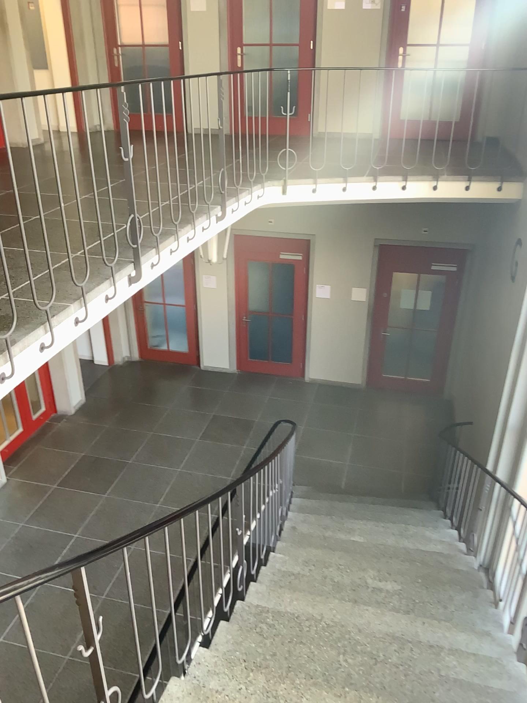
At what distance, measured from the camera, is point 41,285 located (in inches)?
104

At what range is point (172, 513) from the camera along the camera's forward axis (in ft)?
8.03

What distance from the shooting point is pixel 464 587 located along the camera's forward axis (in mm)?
4234

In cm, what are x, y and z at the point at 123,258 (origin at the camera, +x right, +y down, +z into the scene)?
(-80, -52, 331)

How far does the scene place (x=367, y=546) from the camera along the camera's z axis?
4887mm

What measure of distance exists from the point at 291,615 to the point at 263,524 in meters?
1.17

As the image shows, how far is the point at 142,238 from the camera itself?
11.4ft

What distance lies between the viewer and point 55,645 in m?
1.75

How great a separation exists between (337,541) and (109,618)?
3222mm

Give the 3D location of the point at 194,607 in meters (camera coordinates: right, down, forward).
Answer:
(-0.34, 1.25, 2.84)

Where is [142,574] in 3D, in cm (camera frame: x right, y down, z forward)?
(-45, 83, 216)

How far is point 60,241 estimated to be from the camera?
256 centimetres

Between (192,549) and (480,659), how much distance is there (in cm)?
175

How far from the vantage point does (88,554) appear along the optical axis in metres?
1.79

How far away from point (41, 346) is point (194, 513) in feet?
3.31

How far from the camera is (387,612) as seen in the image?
361cm
